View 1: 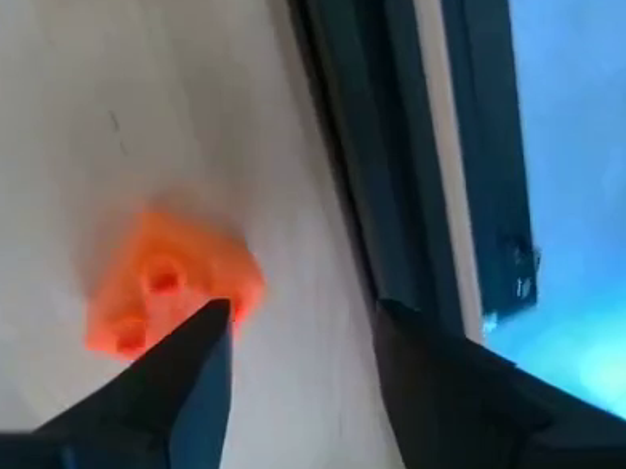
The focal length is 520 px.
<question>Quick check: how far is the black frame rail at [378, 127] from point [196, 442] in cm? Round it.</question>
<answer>~9 centimeters</answer>
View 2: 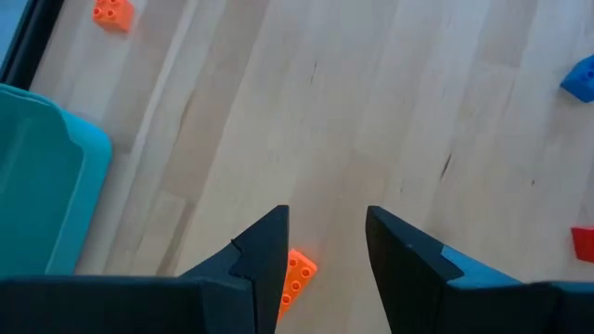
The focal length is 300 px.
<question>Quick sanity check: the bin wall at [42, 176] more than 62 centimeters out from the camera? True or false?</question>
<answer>false</answer>
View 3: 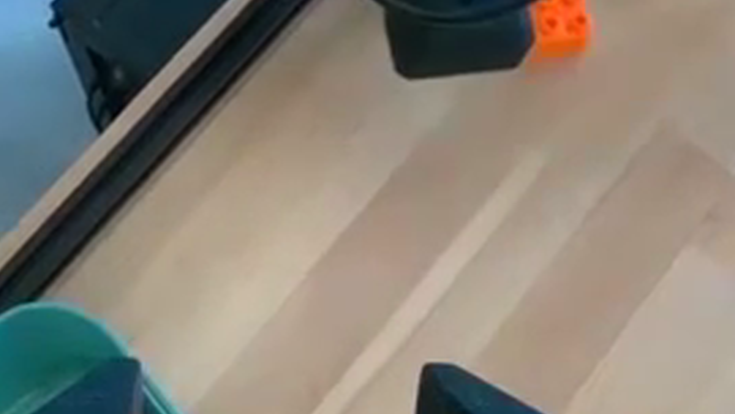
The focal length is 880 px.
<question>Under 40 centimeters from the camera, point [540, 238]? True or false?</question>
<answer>false</answer>
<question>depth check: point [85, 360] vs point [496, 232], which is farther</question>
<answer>point [496, 232]</answer>
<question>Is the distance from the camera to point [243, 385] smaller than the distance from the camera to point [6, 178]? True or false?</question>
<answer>true</answer>
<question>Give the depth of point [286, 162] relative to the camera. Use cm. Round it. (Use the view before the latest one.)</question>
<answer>~33 centimeters</answer>
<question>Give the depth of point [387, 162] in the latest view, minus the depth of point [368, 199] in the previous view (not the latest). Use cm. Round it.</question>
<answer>18 centimeters</answer>
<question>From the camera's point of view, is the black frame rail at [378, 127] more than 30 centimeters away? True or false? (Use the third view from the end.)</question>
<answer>false</answer>
